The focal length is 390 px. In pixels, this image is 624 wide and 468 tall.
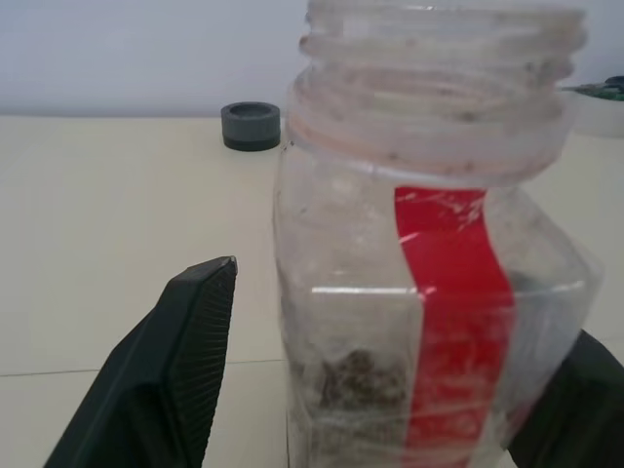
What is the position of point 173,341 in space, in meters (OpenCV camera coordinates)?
(-0.023, 0.017, 0.063)

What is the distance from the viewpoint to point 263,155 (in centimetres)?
42.0

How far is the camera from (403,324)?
112 millimetres

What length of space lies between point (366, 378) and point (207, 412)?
4.9 centimetres

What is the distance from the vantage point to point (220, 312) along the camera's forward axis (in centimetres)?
8.4

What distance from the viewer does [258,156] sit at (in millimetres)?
419

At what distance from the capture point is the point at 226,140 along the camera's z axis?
17.11 inches

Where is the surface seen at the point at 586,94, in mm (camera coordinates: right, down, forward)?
(299, -155, 412)

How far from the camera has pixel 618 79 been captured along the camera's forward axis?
0.44 m

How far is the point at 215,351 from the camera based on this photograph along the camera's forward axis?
0.08 metres

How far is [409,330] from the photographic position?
109 mm

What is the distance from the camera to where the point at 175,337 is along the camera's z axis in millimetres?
63

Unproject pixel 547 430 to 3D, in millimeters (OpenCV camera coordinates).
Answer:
(43, 36, 70)
